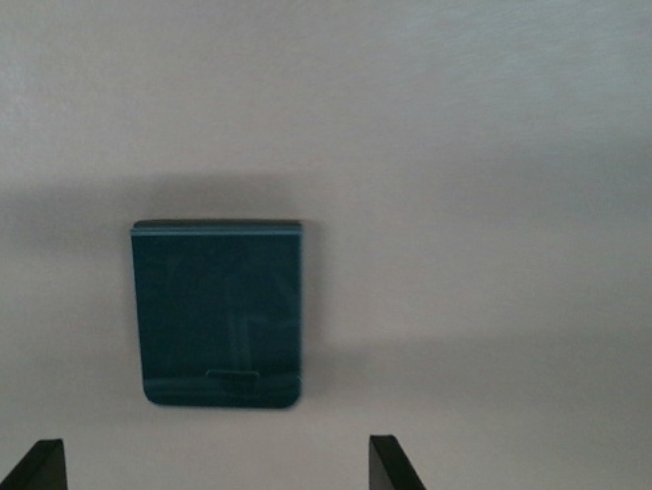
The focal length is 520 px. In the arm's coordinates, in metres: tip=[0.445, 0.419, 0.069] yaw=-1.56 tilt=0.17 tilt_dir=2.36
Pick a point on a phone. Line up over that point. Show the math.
Phone: pixel (220, 312)
Going straight down, the gripper lands at: (240, 372)
Offset right in the picture ≈ -0.008 m
Offset up in the picture ≈ 0.026 m
Picture right, in the arm's axes = (cos(yaw), sin(yaw)) = (cos(-1.56), sin(-1.56)) = (0.011, -1.000)
Picture up, in the arm's axes = (-sin(yaw), cos(yaw)) = (1.000, 0.011)
Move = offset right · picture right + offset up · picture up = -0.008 · (0.011, -1.000) + 0.026 · (1.000, 0.011) = (0.026, 0.008) m
New position = tip + move = (0.445, 0.419) + (0.026, 0.008) = (0.471, 0.427) m
Distance to move = √(0.026² + 0.008²) = 0.027 m
Lined up before moving (within 0.02 m)? 0.027 ≥ 0.02, so no
